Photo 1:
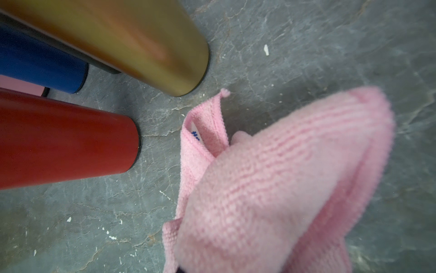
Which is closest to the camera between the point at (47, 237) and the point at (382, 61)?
the point at (382, 61)
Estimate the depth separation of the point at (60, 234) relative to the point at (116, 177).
42mm
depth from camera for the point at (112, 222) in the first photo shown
182mm
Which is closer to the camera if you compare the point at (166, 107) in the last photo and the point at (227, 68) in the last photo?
the point at (227, 68) in the last photo
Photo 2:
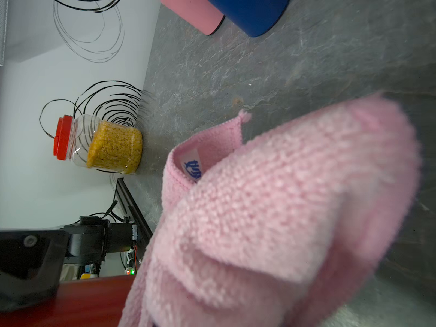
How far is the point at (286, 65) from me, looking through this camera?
200mm
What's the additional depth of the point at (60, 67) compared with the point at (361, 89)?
352mm
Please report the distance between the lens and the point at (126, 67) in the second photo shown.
610mm
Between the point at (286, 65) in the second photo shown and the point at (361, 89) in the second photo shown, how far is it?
75mm
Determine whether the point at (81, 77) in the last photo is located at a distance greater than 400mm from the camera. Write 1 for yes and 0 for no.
1
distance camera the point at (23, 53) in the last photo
449mm
